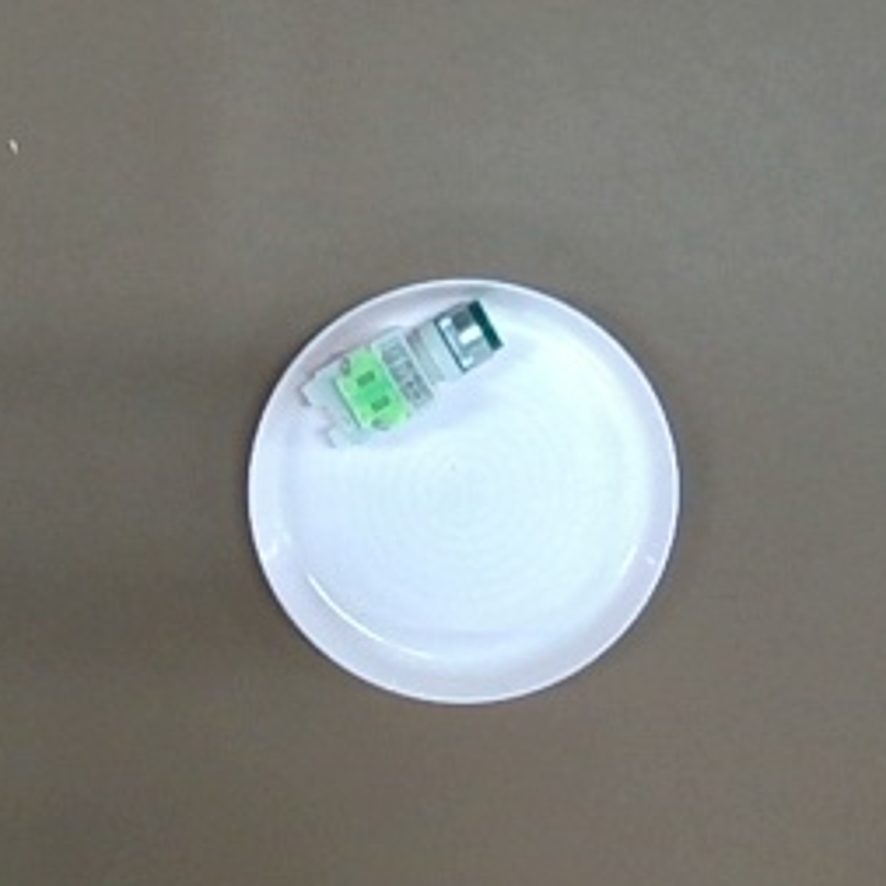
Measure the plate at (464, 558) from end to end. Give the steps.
Physical size: about 18.4 cm
Edges: (250, 492), (677, 492)
Apparent size = 677 - 250 = 427 px
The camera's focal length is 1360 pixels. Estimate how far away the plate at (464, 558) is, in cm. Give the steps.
Distance = focal length * physical size / apparent size = 1360 * 18.4 / 427 = 58.6 cm
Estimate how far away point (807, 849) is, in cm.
63.4
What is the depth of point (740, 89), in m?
0.570
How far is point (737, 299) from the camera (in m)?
0.586
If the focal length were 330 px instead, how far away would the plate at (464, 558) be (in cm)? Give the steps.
Distance = focal length * physical size / apparent size = 330 * 18.4 / 427 = 14.2 cm
